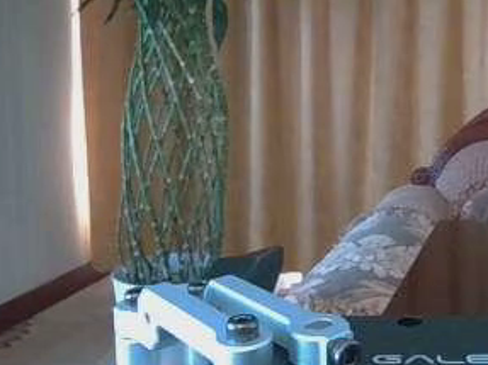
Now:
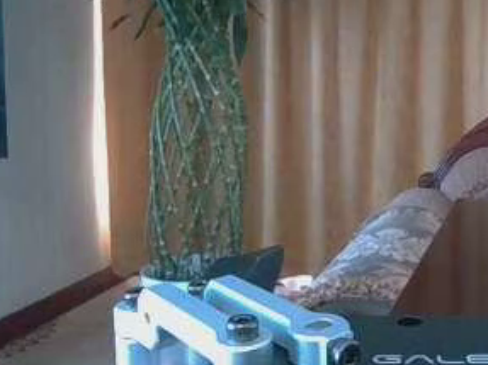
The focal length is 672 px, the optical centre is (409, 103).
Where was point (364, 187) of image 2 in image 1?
[357, 180]
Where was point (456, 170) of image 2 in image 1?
[453, 166]
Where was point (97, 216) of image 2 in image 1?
[76, 212]
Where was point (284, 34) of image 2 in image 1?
[272, 17]
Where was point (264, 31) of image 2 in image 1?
[250, 13]
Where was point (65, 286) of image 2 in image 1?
[40, 283]
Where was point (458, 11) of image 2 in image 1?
out of view
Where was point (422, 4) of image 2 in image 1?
out of view
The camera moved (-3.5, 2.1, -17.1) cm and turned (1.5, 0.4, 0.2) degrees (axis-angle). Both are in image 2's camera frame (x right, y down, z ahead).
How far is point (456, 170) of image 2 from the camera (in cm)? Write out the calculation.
Same point in image 1: (453, 166)
Lens distortion: small
With the camera's turn undone = (453, 166) rotated by (-1.5, -0.4, -0.2) degrees = (449, 184)
Shift in y = 184 - 170 = 14 px
Pixels from centre = 184 - 103 = 81 px
Depth = (focal length · move down - pixels from centre · move ahead) / shift = (672 · 2.1 - 81 · (-17.1)) / 14 = (1411.2 - (-1385.1)) / 14 = 2796.3 / 14 = 199.7 cm
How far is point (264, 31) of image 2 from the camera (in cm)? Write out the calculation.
Same point in image 1: (250, 13)
Lens distortion: small
With the camera's turn undone = (250, 13) rotated by (-1.5, -0.4, -0.2) degrees = (245, 31)
Shift in x = 245 - 264 = -19 px
Pixels from centre = 245 - 409 = -164 px
Depth = (focal length · move right - pixels from centre · move ahead) / shift = (672 · (-3.5) - (-164) · (-17.1)) / (-19) = (-2352 - 2804.4) / (-19) = -5156.4 / (-19) = 271.4 cm
